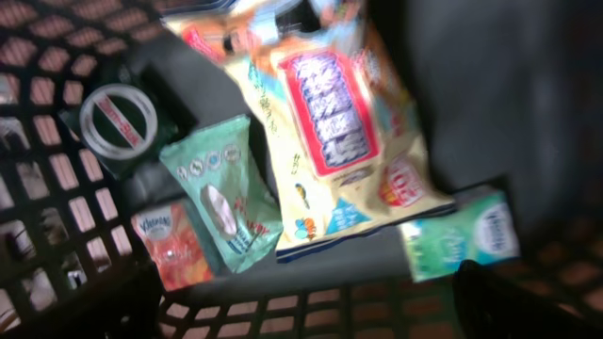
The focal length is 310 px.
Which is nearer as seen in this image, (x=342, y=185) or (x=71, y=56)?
(x=342, y=185)

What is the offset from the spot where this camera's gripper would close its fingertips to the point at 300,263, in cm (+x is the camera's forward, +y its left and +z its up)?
(17.4, 0.2, -4.8)

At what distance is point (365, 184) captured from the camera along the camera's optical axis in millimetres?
195

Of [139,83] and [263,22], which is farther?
[139,83]

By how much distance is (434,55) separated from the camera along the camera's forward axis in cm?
22.3

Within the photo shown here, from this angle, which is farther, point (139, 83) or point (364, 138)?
point (139, 83)

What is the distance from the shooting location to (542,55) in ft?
0.685

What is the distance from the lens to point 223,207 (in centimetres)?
23.0

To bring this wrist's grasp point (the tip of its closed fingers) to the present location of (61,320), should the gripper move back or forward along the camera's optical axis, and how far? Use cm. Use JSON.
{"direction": "back", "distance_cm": 3.2}

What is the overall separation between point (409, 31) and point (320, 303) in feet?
0.718

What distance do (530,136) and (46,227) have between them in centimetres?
35.5

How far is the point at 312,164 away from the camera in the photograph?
19.4cm

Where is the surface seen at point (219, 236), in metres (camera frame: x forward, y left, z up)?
(0.240, 0.066, -0.053)

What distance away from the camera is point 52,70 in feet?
0.711

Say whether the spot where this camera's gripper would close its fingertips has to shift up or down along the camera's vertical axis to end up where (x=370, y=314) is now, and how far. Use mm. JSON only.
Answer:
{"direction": "down", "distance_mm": 72}

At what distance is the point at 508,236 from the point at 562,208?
0.048 meters

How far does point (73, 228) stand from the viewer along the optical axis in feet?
0.753

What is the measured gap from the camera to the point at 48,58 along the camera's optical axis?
0.682 ft

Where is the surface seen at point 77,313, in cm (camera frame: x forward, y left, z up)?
(6.7, 5.0, -3.2)

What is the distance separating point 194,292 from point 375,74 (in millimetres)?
249

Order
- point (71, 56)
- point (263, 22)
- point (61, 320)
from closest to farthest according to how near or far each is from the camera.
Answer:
point (61, 320) < point (263, 22) < point (71, 56)

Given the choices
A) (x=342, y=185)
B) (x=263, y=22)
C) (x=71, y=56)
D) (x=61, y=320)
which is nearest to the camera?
(x=61, y=320)

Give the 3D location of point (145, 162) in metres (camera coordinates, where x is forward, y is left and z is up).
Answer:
(0.245, 0.127, 0.006)

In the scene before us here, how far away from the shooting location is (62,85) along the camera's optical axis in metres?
0.230

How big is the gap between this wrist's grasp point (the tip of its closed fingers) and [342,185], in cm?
10.4

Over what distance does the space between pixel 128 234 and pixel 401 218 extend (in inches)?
9.21

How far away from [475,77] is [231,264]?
23.9cm
